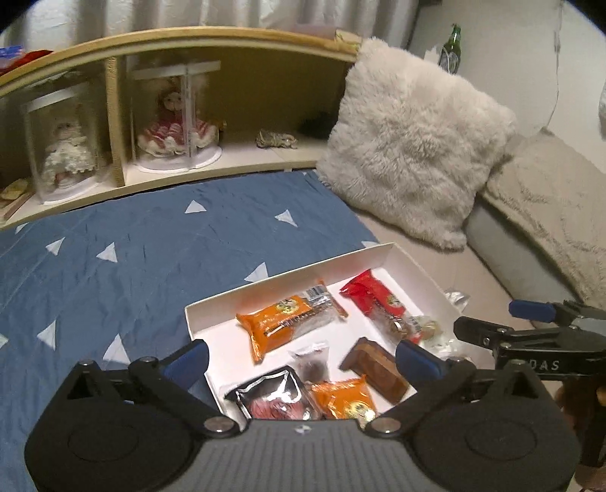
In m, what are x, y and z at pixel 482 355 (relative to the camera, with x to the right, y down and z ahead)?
(0.244, 0.107, 0.315)

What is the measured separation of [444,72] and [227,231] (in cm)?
51.2

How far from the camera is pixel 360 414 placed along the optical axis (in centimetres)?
25.3

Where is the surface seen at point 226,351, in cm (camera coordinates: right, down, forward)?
(-8.4, 8.4, 30.5)

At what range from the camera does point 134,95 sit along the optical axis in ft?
1.283

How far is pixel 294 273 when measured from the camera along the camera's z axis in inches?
13.51

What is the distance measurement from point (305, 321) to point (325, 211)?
24.5cm

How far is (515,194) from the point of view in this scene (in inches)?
17.41

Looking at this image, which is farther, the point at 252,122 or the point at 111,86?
the point at 252,122

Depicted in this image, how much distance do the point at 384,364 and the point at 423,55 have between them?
1.136 metres

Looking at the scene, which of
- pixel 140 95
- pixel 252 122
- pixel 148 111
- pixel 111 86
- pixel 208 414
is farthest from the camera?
pixel 252 122

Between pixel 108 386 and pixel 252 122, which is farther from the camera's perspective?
pixel 252 122

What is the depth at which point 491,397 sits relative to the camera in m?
0.063

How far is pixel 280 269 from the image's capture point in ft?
1.287

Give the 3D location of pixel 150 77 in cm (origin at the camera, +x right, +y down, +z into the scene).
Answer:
(-26.3, -34.6, 34.8)

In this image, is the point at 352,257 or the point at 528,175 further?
the point at 528,175

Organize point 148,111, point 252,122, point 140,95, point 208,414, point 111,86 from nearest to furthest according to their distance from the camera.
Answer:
point 208,414 < point 111,86 < point 140,95 < point 148,111 < point 252,122

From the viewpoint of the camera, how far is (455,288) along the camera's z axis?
478 mm

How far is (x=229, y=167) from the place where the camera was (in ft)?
1.722

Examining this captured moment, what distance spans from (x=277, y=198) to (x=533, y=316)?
433mm

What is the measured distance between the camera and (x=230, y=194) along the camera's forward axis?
474 millimetres

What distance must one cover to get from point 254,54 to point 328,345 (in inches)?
28.18

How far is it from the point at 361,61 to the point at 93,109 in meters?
0.518
